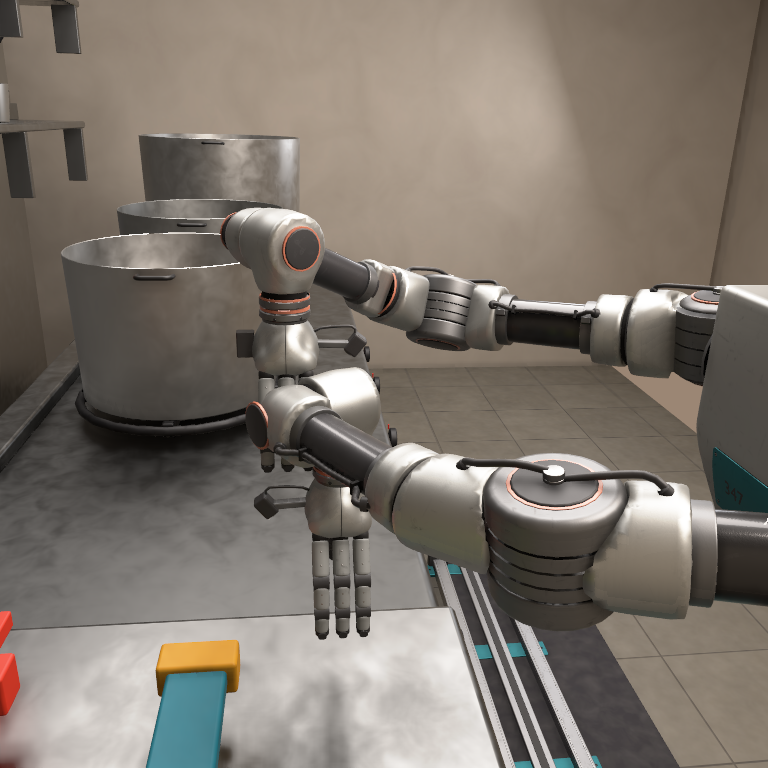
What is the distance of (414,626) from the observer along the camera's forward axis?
0.99 metres

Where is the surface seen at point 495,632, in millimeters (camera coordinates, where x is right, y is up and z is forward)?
(349, -778, 2295)

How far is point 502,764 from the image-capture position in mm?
786

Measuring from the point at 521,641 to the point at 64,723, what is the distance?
169.6cm

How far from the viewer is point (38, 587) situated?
3.770 feet

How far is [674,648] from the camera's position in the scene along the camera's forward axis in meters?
2.29

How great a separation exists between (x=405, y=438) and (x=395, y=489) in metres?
3.15

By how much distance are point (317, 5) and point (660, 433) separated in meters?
2.95

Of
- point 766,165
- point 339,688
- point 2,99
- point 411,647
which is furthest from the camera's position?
point 766,165

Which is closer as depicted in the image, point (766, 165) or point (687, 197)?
point (766, 165)

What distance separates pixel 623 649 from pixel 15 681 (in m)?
1.94

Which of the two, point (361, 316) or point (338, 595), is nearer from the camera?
point (338, 595)

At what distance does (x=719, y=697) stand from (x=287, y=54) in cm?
366.6

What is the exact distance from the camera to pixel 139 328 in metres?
1.53

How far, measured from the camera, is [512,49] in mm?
4179

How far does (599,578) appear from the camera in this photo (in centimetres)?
48.8

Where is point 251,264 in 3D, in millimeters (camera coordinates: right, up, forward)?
(-150, 135, 830)

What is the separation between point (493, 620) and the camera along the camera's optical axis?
2.35 m

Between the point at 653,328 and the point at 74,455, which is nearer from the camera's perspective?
the point at 653,328

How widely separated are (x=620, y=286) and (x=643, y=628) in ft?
9.36

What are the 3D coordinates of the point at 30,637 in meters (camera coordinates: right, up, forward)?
(-0.459, -0.329, 0.952)

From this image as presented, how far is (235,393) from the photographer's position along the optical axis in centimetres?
165.7

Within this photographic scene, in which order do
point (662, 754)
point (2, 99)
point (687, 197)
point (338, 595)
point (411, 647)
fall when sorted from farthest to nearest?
1. point (687, 197)
2. point (2, 99)
3. point (662, 754)
4. point (411, 647)
5. point (338, 595)
